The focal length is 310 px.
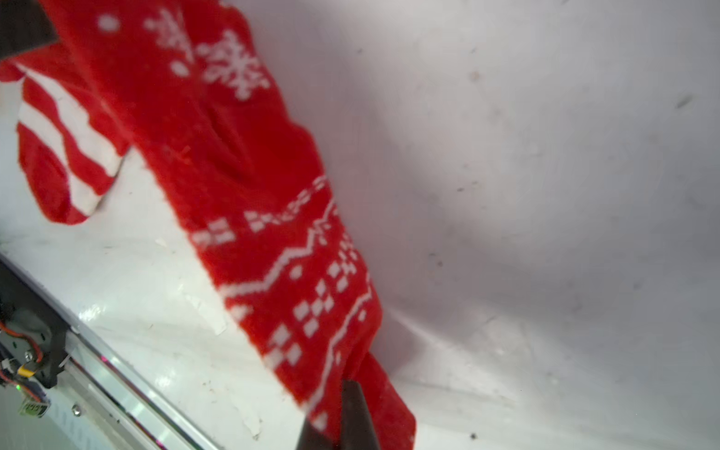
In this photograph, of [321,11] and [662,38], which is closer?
[662,38]

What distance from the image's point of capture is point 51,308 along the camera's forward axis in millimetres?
221

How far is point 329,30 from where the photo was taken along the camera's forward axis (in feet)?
0.356

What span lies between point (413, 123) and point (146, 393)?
23.7cm

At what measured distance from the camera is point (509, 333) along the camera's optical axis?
11.4 cm

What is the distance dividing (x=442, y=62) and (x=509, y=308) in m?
0.080

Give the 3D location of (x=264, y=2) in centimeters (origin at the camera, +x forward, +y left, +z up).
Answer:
(11.4, 3.6, 7.8)

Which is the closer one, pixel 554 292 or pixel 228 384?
pixel 554 292

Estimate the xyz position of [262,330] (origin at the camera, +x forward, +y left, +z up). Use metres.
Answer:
(0.075, 0.024, -0.024)

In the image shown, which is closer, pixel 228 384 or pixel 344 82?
pixel 344 82

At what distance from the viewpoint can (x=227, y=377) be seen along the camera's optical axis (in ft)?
0.555

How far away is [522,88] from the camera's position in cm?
9.6

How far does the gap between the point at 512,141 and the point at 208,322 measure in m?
0.164

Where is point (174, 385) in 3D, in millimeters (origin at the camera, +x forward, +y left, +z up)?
(188, 119, -96)

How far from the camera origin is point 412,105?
106 millimetres

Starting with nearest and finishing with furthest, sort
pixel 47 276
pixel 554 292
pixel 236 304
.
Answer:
1. pixel 236 304
2. pixel 554 292
3. pixel 47 276

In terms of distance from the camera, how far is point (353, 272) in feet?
0.377

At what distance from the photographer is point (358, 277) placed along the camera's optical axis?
0.117m

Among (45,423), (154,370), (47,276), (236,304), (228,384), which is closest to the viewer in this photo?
(236,304)

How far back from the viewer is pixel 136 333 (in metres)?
0.190

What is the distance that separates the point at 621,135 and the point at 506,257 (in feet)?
0.142

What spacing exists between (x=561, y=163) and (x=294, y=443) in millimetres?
170

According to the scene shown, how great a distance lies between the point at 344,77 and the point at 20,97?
0.225 meters
